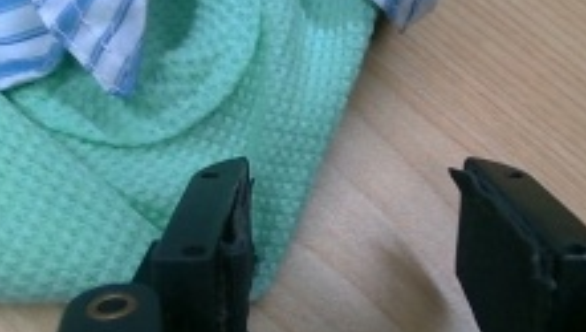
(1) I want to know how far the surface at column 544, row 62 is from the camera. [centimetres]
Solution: 14.4 cm
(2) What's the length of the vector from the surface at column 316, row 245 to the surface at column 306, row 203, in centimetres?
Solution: 1.0 cm
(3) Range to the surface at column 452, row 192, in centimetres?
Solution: 12.5 cm
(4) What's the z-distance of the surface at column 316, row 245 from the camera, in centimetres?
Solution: 11.6 cm
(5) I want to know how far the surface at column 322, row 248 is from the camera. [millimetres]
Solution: 116 mm
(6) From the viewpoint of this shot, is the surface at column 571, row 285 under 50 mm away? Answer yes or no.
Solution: no
